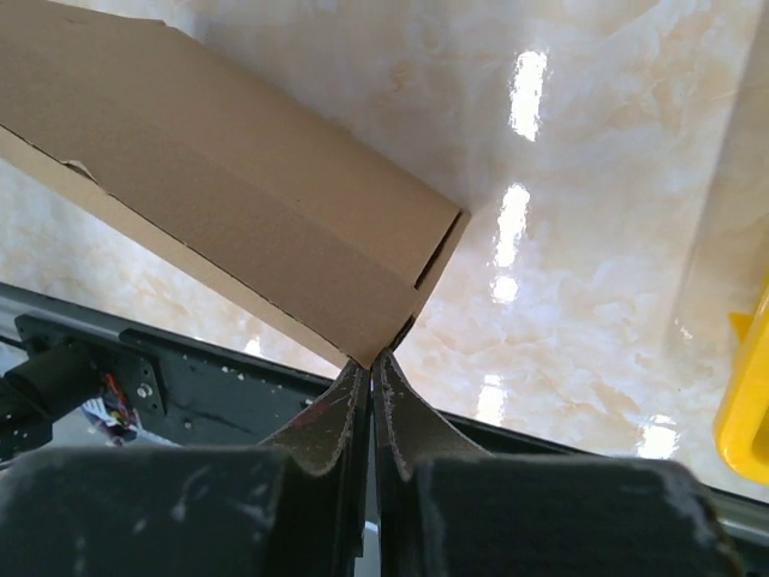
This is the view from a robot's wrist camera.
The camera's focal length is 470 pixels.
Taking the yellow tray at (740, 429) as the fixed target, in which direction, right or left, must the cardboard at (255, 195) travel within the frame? Right
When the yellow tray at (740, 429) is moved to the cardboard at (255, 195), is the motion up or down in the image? Up
